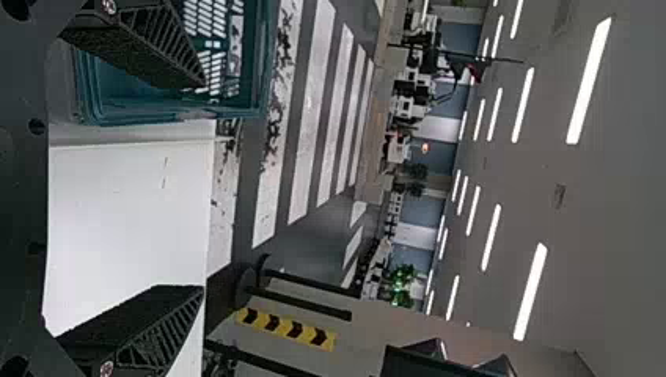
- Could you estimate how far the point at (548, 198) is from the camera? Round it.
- I'd estimate 13 ft.
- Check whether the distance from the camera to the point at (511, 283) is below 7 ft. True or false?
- False.
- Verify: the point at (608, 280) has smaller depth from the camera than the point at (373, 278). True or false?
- True.
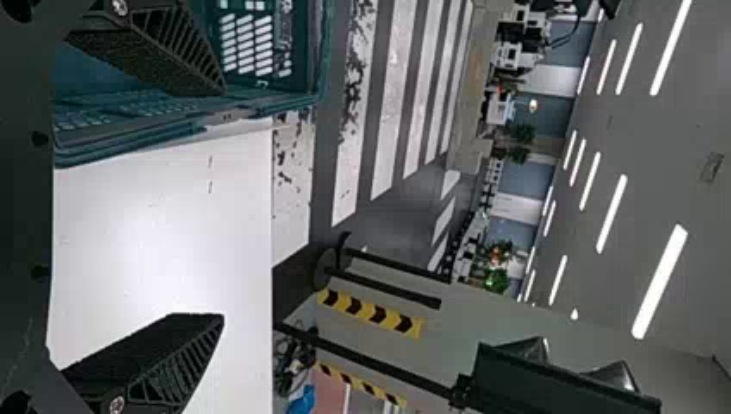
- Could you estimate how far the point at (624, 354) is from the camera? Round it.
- I'd estimate 8 ft.
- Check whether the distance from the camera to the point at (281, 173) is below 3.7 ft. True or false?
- False.
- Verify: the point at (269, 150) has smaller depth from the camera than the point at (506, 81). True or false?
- True.
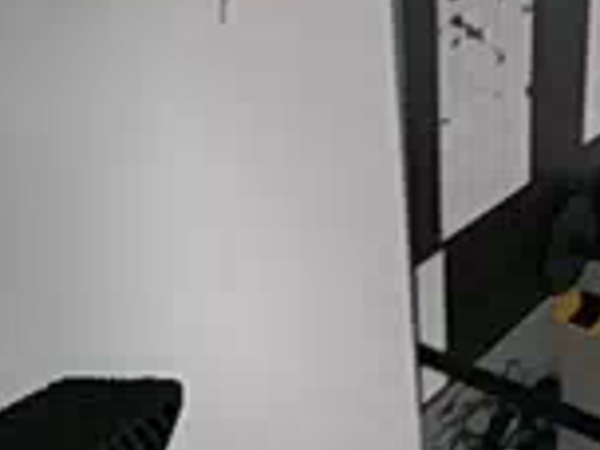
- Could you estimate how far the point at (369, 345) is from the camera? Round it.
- I'd estimate 2 ft.
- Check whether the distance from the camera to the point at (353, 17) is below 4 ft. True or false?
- True.
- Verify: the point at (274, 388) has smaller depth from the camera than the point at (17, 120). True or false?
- False.
